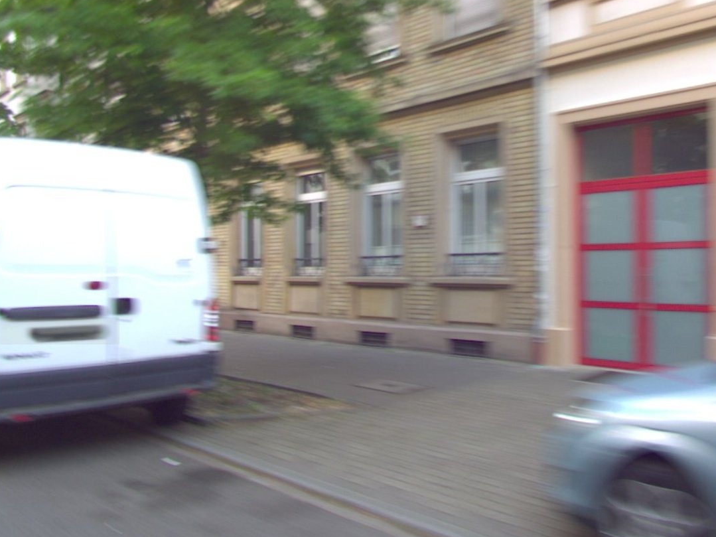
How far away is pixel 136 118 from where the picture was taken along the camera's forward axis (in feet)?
26.7

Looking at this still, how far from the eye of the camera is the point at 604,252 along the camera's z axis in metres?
8.38

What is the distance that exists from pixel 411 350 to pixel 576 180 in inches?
151

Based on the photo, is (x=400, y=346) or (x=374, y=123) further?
(x=400, y=346)

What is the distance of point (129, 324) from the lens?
5.66m

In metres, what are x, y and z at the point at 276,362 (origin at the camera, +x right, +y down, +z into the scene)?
(-1.28, 1.47, 10.97)

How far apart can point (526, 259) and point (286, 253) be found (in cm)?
582

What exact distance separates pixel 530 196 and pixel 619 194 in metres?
1.30

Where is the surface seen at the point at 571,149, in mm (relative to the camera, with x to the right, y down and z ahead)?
(2881, -1569, 8623)

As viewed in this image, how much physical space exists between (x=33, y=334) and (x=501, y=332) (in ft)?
20.1

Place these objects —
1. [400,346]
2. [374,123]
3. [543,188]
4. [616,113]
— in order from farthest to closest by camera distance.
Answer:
1. [400,346]
2. [543,188]
3. [616,113]
4. [374,123]

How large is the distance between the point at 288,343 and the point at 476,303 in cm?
480

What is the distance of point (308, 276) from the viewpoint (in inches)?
524

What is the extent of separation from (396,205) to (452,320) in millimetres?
2790

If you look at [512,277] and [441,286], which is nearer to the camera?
[512,277]

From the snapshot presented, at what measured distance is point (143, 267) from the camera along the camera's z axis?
574cm

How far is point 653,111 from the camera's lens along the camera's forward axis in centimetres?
767

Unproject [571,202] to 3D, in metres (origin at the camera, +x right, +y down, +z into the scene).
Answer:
(2.88, -0.86, 8.63)

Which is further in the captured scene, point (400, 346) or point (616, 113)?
point (400, 346)

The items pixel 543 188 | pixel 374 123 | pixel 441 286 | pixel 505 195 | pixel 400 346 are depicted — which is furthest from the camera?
pixel 400 346

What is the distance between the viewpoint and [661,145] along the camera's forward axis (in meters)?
10.8

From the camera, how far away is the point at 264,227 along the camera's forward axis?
1083cm

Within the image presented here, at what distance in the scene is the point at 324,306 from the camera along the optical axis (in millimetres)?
12522
